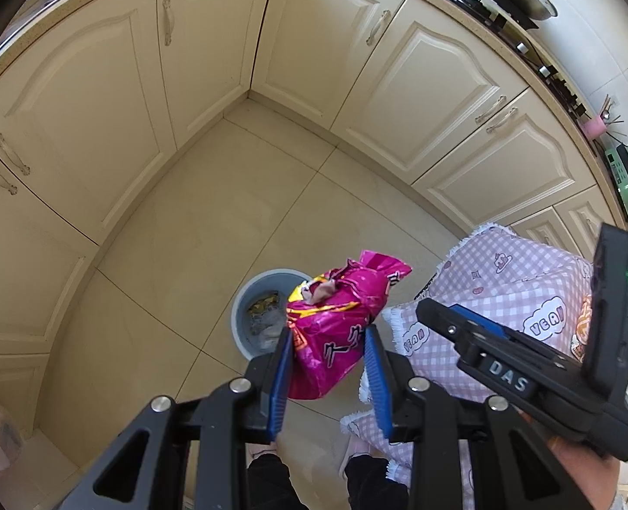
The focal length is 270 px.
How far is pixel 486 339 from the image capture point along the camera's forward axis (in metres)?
0.108

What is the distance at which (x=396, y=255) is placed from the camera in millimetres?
1047

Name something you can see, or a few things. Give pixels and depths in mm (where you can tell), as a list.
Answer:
- crumpled magenta snack bag (338, 319): 112 mm
- countertop (561, 113)
- grey-blue bin (245, 298): 631 mm

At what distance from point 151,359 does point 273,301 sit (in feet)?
1.496

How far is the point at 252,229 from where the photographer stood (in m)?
0.916

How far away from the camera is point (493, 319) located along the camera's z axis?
352 mm

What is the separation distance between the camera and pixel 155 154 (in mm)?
714

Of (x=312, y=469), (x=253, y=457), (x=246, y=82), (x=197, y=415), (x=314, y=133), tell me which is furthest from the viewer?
(x=314, y=133)

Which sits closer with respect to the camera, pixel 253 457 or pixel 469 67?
pixel 469 67

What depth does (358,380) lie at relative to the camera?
0.857 meters

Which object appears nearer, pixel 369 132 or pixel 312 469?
pixel 312 469

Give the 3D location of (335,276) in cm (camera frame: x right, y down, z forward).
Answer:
(1.1, 1.1, 12.9)

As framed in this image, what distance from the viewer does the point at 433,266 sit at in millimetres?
1092

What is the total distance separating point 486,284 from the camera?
0.534 meters

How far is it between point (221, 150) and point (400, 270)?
1021 mm

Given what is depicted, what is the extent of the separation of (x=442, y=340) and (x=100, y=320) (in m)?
1.004

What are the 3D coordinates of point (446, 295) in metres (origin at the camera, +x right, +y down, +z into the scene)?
(0.276, 0.082, 0.505)

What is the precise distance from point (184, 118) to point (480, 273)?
0.997 metres
